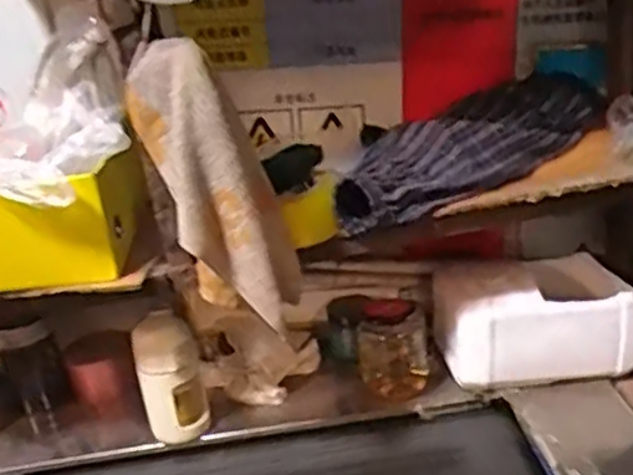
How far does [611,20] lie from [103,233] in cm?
68.1

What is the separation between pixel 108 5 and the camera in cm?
75.2

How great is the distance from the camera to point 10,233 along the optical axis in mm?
778

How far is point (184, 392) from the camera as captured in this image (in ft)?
3.113

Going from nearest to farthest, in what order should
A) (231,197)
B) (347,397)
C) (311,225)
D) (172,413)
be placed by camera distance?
(231,197) → (311,225) → (172,413) → (347,397)

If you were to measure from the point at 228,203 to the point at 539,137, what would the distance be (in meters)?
0.432

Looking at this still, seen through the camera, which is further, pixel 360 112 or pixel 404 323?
pixel 360 112

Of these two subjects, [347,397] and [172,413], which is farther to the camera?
[347,397]

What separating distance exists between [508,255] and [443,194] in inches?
12.36

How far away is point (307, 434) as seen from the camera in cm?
97.6

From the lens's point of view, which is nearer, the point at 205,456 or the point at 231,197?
the point at 231,197

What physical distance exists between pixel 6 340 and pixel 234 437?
34.7 centimetres

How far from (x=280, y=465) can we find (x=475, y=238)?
431mm

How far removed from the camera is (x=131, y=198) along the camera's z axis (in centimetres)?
85.6

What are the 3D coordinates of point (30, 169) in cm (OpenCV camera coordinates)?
(-29.1, -6.9, 79.3)

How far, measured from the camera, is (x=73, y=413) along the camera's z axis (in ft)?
3.593

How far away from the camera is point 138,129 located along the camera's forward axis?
0.757 meters

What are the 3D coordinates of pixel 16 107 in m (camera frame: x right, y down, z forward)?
(-0.368, -0.159, 0.960)

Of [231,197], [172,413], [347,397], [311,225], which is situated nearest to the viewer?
[231,197]

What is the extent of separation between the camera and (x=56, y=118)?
0.853m

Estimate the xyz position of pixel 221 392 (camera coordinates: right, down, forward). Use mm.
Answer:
(-133, 217, 1073)

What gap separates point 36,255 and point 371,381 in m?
0.464

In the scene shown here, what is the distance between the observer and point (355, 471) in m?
0.904
